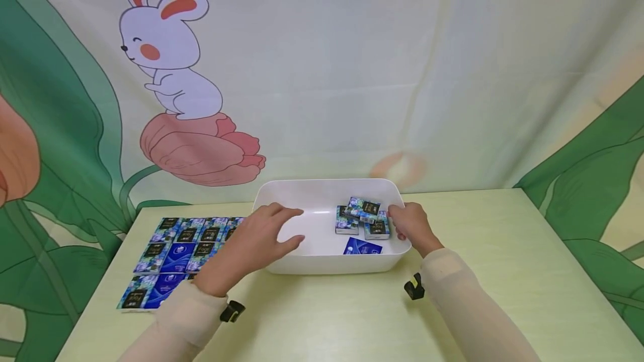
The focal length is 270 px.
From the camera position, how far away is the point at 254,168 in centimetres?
59.5

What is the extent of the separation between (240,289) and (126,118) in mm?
411

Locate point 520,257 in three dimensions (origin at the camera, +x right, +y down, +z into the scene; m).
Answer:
(0.423, 0.190, 0.594)

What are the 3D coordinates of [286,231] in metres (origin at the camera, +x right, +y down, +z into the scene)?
(-0.095, 0.131, 0.605)

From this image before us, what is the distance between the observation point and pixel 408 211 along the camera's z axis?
19.59 inches

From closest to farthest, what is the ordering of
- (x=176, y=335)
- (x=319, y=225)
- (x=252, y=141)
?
(x=176, y=335), (x=252, y=141), (x=319, y=225)

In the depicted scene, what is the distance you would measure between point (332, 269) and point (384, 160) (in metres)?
0.29

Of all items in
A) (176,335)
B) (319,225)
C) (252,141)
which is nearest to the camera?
(176,335)

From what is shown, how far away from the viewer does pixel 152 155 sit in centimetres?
54.6

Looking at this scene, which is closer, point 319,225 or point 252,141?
point 252,141

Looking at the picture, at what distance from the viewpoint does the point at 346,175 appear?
63.6 cm

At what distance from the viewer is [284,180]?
25.04 inches

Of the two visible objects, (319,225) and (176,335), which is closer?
(176,335)

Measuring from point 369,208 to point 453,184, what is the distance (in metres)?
0.25

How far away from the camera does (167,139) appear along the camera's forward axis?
51.5 centimetres

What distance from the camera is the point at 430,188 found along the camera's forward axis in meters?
0.70

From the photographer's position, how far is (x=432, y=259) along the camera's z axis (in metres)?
0.41

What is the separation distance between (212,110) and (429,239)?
1.447 ft

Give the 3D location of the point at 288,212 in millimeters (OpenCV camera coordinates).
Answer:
(-66, 60, 440)

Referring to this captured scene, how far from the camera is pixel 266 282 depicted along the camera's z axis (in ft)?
1.80

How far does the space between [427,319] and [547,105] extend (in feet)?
1.63

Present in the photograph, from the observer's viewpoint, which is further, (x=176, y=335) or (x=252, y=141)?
(x=252, y=141)

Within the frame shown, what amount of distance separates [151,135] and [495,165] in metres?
0.75
